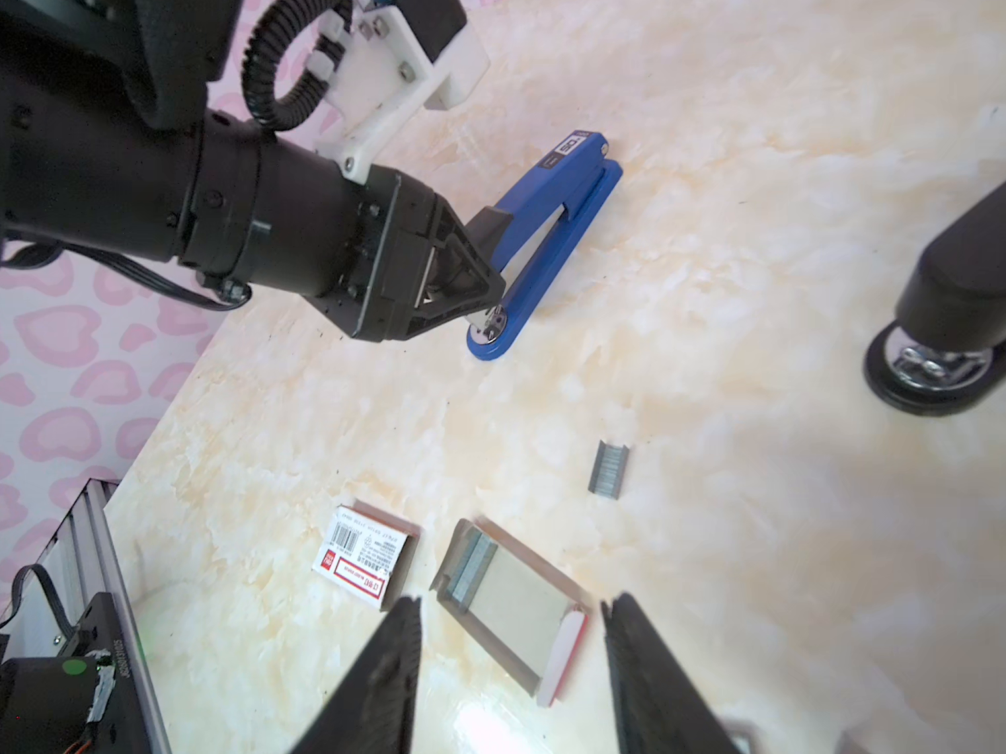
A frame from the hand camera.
> How wide is the opened tray at (517, 604) where the fingers would close on it? Give it in cm.
5.0 cm
> Sanity check: how long is the opened tray at (517, 604) really? Give it in cm.
close to 8.2 cm
> How far do you reckon the blue stapler at (554, 215) is from the staples at (610, 469)? Give it in cm.
It comes to 14.9 cm.
